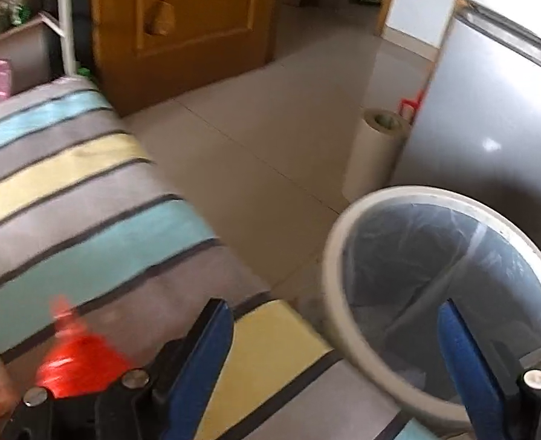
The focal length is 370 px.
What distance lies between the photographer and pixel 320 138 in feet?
4.11

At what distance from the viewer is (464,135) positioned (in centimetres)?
56.2

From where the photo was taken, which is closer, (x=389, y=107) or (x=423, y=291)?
(x=423, y=291)

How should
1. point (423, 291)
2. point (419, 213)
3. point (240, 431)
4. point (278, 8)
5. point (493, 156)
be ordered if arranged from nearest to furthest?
point (240, 431) < point (419, 213) < point (423, 291) < point (493, 156) < point (278, 8)

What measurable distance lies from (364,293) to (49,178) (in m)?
0.36

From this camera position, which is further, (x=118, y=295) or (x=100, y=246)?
(x=100, y=246)

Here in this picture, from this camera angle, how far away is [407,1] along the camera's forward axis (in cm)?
196.0

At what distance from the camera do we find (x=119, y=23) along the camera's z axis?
3.176ft

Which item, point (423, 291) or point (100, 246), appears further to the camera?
point (423, 291)

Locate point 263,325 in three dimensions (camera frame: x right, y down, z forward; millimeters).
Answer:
(-5, 58, 199)

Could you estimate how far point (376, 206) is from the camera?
1.109ft

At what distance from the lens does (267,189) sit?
1047 millimetres

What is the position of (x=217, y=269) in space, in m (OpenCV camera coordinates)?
(-0.032, 0.029, 0.222)

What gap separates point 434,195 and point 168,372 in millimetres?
339

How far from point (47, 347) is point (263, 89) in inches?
55.24

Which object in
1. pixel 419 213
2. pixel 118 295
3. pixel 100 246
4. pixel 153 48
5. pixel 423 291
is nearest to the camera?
pixel 118 295

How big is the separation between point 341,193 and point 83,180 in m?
0.89

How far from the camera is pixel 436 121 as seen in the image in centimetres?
59.3

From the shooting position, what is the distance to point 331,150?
121.1 cm

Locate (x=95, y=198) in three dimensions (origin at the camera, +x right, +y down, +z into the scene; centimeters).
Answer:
(-12.8, -1.4, 25.0)

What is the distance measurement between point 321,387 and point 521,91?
53.1 centimetres

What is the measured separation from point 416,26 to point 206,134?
1691 mm

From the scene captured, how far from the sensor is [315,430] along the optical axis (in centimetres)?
16.0
